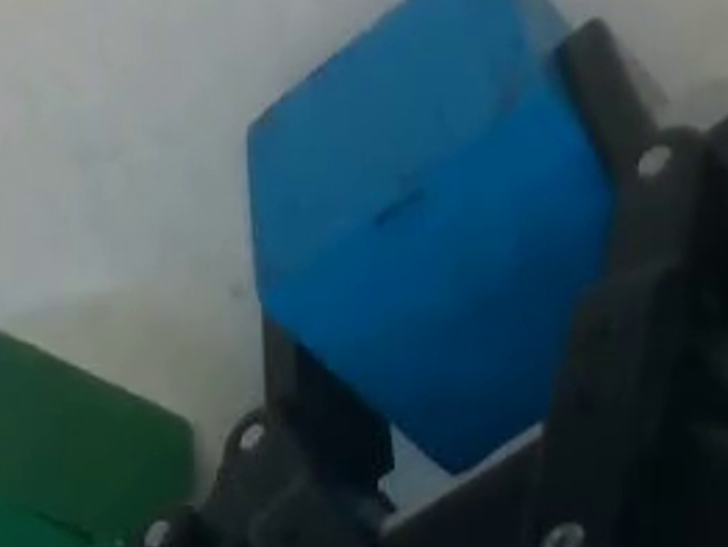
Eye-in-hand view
- Less than 10 cm between the lens and the green block at (23, 517)? Answer yes or no.
- no
- Range to the surface at (20, 137)? Measure in cm. Roughly is fine.
- ~33 cm
- How far from the green block at (23, 517) is the surface at (73, 215)? Measure in cm. Roughly is fine.
- ~6 cm
